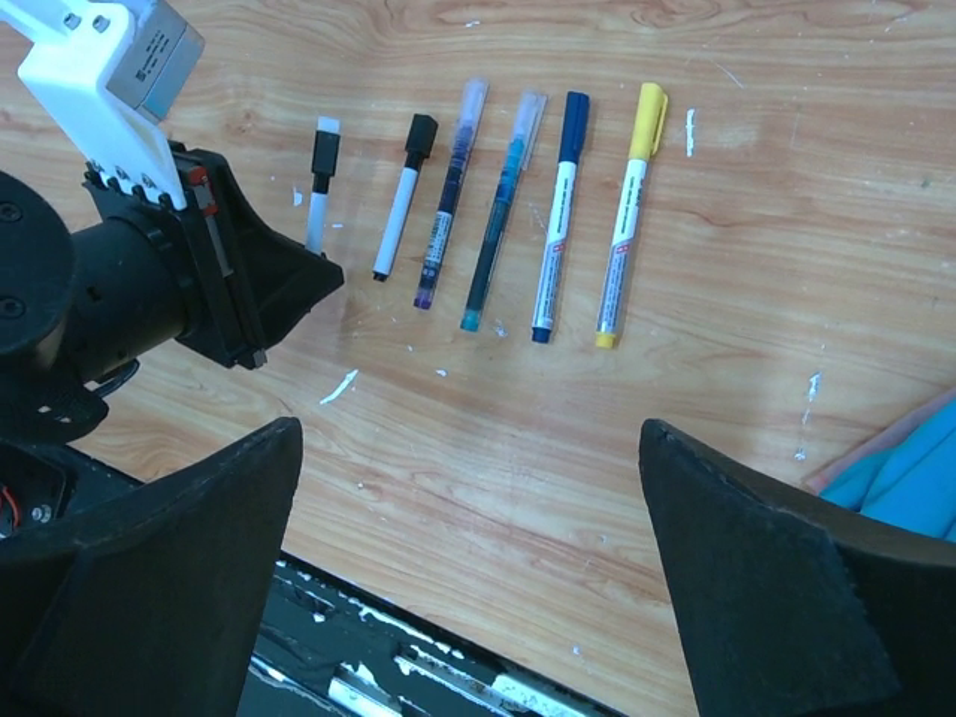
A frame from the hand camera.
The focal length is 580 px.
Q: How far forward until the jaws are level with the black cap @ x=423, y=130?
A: 24.9cm.
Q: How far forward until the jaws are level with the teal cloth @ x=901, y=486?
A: 2.4cm.
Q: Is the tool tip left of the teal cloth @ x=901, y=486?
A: yes
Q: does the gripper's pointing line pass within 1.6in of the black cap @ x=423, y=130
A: no
